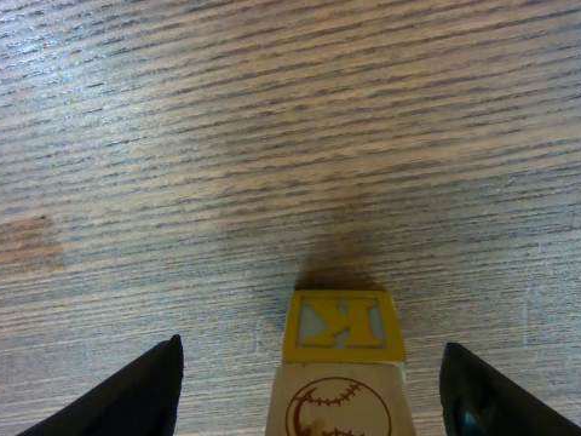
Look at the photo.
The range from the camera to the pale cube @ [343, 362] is 8.7 centimetres.
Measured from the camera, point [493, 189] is 10.2 centimetres away.
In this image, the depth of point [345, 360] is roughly 8.7 centimetres.
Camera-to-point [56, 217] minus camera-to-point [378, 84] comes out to 2.2 centimetres.
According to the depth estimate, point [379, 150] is 10.1 centimetres from the camera.
